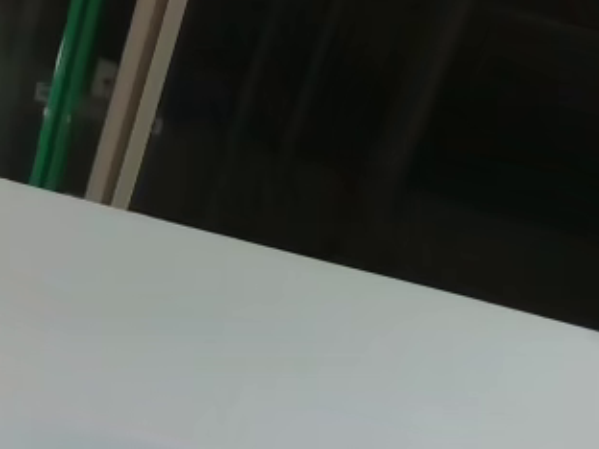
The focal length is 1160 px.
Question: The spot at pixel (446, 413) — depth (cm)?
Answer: 100.6 centimetres

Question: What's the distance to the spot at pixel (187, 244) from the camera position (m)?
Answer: 1.140 metres

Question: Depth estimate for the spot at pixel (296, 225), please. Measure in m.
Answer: 2.596 metres

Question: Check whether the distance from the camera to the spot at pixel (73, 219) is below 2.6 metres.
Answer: yep

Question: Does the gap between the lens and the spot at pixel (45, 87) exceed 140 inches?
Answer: nope

